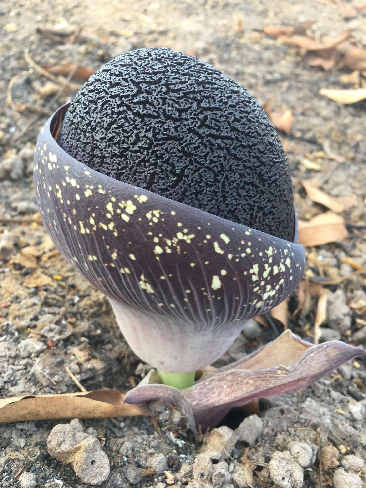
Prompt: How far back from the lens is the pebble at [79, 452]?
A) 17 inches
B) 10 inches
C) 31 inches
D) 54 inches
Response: B)

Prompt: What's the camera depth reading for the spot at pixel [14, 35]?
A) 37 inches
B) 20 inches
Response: B)

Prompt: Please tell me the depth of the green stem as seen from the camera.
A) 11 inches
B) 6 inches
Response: A)

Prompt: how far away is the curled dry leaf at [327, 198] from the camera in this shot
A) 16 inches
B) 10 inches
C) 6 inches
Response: A)

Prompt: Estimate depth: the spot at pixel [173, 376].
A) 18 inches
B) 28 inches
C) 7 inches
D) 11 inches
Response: D)

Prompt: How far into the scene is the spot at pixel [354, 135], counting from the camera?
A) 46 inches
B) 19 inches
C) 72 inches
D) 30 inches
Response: B)

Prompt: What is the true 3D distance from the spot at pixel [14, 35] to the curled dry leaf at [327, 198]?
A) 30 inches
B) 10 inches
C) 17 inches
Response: B)

